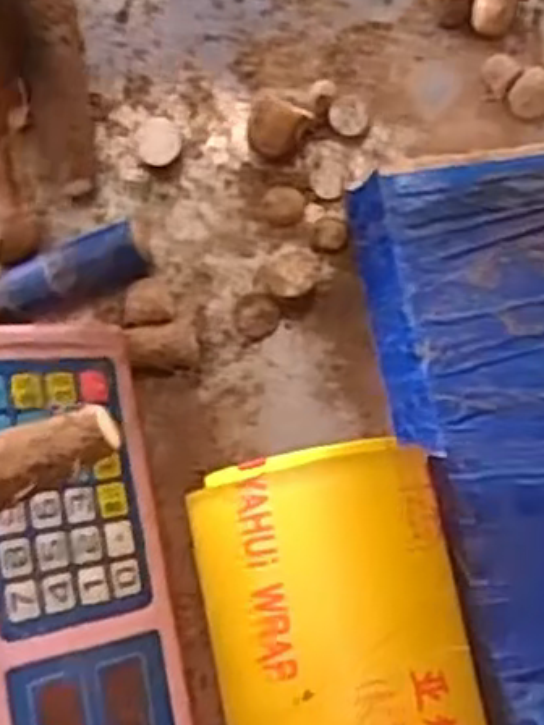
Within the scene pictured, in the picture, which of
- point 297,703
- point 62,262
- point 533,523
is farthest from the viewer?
point 62,262

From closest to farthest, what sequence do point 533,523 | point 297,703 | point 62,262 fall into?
point 297,703, point 533,523, point 62,262

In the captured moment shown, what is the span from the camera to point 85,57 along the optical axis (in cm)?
54.5

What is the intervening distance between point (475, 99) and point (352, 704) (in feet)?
0.997

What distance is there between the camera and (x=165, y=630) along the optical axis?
1.560ft

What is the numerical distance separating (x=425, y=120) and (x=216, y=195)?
0.115m

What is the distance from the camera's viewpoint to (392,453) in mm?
442

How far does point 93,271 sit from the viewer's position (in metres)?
0.513

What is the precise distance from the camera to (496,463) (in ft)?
1.513

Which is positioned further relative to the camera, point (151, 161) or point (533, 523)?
point (151, 161)

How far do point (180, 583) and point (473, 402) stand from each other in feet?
0.535

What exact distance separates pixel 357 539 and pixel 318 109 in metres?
0.233

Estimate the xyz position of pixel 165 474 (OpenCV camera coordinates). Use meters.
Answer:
(-0.050, 0.053, 0.513)

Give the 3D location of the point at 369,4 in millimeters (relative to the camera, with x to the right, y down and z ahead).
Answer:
(51, -189, 550)

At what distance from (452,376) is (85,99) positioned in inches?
9.07

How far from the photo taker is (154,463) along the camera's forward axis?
20.30 inches

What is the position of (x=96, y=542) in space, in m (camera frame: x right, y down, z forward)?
(-0.075, 0.076, 0.465)

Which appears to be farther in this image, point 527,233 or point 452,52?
point 452,52

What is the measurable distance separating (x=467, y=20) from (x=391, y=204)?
0.423 ft

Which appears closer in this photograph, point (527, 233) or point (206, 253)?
point (527, 233)

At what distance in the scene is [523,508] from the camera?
0.458m

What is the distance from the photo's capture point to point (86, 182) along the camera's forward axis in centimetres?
52.3

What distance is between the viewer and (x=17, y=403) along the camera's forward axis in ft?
1.507
